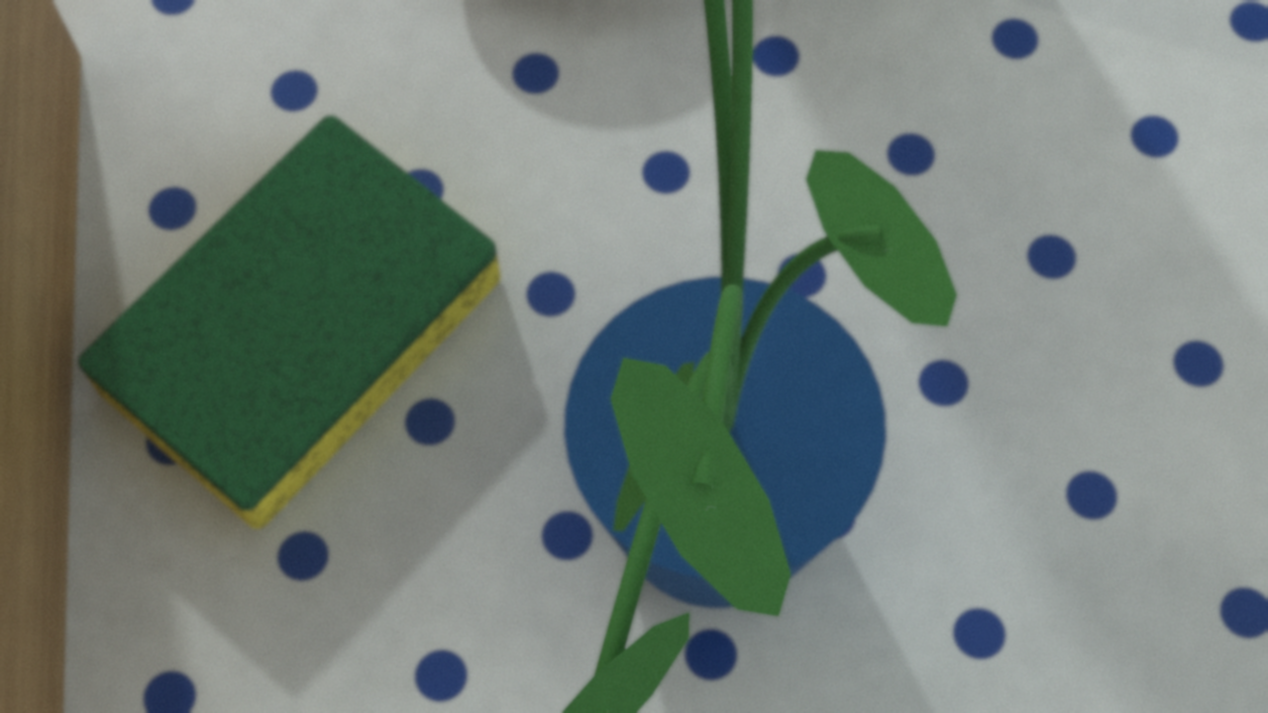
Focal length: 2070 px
**Question:** In the real world, how wide is the sponge located at (292, 320), in metres? Return JSON.
**Answer:** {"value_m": 0.074}

**Question:** If you measured the sponge located at (292, 320) with a tape, what would you get along its longest side, in metres? Return JSON.
**Answer:** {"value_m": 0.111}

